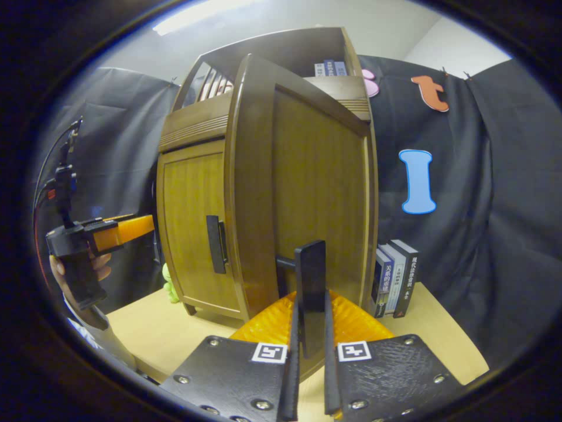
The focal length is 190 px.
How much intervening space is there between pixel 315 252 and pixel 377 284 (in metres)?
0.505

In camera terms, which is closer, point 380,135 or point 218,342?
point 218,342

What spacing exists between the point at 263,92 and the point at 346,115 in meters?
0.168

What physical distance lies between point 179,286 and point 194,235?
224 mm

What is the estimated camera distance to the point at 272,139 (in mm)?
154

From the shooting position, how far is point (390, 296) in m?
0.467

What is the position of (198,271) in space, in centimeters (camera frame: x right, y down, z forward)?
(-23.1, 18.0, 45.6)

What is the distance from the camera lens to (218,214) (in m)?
0.421

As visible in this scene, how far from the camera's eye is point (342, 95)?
0.312 m

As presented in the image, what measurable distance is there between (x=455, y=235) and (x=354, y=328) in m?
0.882

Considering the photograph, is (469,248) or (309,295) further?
(469,248)

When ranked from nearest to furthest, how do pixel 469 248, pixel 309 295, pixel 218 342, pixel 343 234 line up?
pixel 218 342, pixel 309 295, pixel 343 234, pixel 469 248

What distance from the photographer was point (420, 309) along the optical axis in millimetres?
450

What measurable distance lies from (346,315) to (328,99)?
0.896 ft

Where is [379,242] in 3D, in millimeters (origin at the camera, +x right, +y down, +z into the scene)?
(411, 151, 699)

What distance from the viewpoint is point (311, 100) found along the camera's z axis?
182 millimetres

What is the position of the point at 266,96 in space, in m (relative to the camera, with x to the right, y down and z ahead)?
(-0.018, -0.115, 0.139)

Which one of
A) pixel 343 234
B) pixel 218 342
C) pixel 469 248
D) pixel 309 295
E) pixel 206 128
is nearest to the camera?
pixel 218 342

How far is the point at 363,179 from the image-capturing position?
0.314 m

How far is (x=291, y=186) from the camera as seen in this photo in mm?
178

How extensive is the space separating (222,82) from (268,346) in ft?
3.464

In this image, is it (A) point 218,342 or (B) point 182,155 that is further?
(B) point 182,155

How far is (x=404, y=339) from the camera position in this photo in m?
0.052
